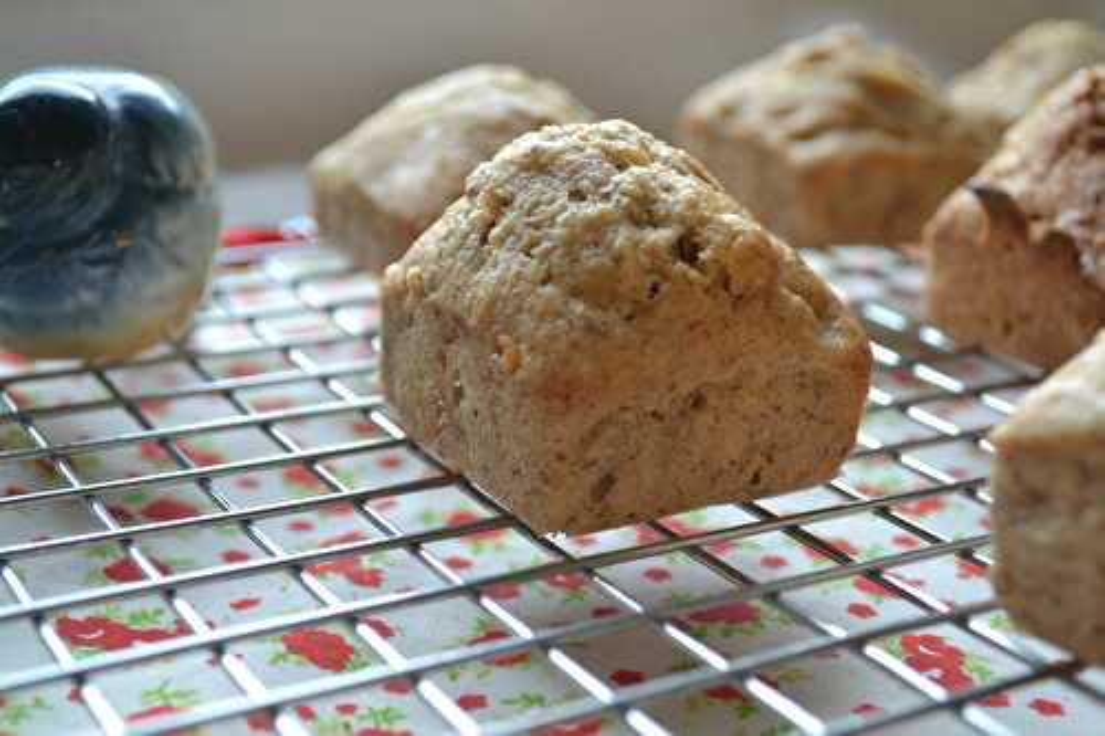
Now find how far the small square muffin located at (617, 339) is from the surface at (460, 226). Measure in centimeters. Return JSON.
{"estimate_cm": 4.1}
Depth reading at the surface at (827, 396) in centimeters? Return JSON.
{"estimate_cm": 40.5}
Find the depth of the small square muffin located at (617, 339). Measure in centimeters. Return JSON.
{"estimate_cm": 38.5}
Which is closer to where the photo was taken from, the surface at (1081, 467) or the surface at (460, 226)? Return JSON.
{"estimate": "surface at (1081, 467)"}
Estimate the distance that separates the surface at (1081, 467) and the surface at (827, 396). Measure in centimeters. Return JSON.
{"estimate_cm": 6.4}
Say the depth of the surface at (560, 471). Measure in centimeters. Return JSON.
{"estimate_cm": 38.8}
